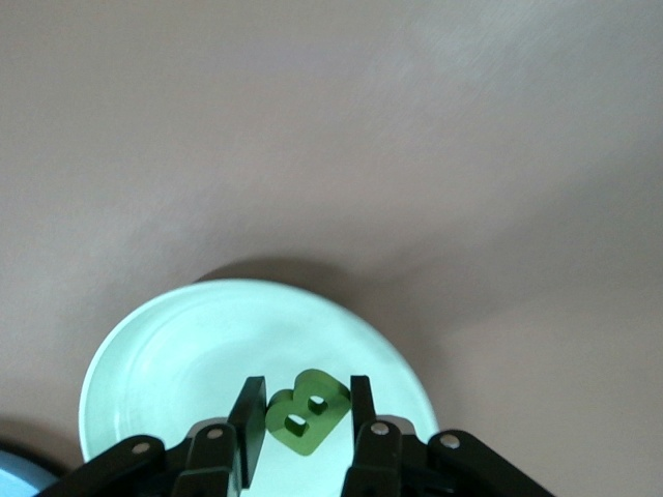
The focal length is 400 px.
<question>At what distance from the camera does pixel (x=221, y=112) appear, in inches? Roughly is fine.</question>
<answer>Roughly 8 in</answer>
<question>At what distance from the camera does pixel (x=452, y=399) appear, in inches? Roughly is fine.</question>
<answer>Roughly 9 in</answer>
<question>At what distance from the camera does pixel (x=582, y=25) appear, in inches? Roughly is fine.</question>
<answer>Roughly 7 in</answer>
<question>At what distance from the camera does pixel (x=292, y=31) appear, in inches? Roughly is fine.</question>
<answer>Roughly 8 in</answer>
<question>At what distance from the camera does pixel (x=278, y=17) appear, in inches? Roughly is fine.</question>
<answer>Roughly 8 in</answer>
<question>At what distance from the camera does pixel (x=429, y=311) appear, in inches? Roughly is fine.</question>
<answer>Roughly 9 in</answer>
